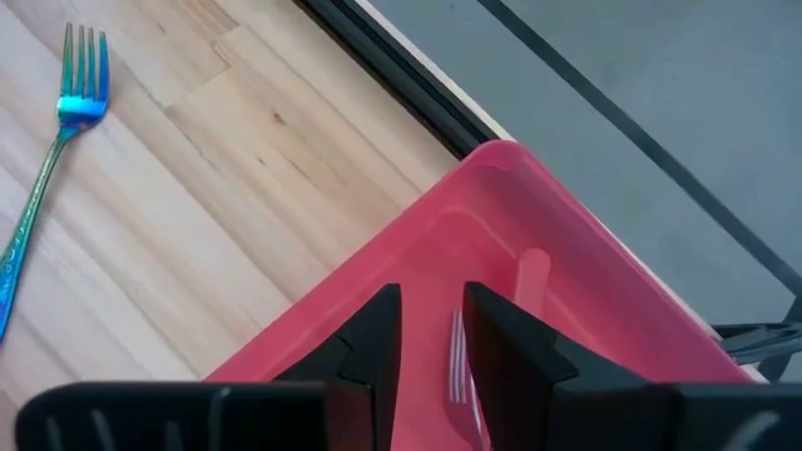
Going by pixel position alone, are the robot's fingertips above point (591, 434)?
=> Yes
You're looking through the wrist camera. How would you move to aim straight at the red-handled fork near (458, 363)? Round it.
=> 2cm right and 9cm down
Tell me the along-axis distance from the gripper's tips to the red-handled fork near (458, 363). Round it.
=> Around 9cm
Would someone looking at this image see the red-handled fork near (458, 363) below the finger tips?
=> Yes
